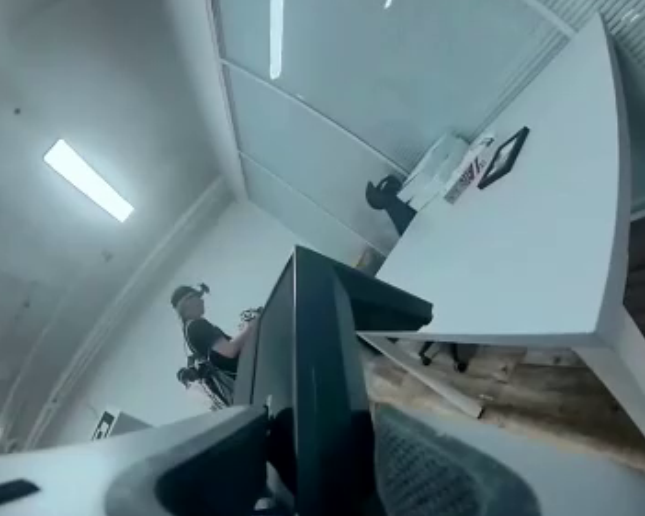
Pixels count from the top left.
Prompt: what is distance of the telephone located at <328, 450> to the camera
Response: 84 mm.

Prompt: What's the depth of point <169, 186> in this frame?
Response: 3024 mm.

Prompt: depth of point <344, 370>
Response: 105 mm.

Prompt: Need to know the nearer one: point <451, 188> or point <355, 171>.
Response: Point <451, 188>.

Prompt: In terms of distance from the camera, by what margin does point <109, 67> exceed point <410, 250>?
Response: 726 mm.

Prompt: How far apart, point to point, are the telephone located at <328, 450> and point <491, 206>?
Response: 576 mm.

